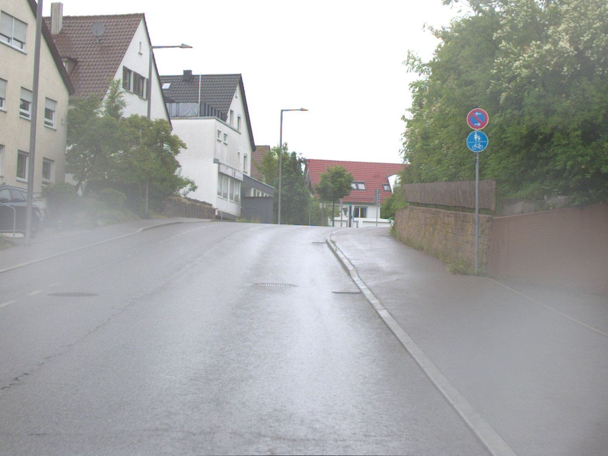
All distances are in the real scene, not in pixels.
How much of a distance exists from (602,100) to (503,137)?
2.44 meters

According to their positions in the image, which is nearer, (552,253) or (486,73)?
(552,253)

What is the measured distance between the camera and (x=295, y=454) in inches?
311

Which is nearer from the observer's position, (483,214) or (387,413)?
(387,413)

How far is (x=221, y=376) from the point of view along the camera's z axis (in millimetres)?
11315

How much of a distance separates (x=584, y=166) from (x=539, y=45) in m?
2.60

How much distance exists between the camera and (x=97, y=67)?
6989 centimetres

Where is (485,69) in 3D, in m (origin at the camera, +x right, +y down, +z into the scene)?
(3.85, -3.33, 27.55)

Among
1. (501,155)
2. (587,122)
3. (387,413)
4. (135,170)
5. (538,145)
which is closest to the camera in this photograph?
(387,413)

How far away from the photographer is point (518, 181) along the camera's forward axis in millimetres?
28376

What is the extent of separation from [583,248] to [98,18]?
53095 mm

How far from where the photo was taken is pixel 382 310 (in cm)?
1796

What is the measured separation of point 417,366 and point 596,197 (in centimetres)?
1378

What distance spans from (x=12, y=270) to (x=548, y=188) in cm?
1034

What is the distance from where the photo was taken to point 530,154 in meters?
25.9

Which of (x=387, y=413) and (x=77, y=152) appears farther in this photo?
(x=77, y=152)

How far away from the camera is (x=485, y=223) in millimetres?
27113

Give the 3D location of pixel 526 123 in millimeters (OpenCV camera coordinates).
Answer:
(4413, -2064, 25878)

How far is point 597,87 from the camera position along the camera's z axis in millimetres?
25287

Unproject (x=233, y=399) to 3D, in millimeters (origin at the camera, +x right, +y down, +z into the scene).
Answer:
(-545, 1311, 9992)

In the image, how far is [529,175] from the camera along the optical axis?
26.5m

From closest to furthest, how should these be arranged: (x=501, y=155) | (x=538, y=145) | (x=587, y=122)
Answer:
(x=587, y=122) < (x=538, y=145) < (x=501, y=155)

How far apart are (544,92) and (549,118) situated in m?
0.53
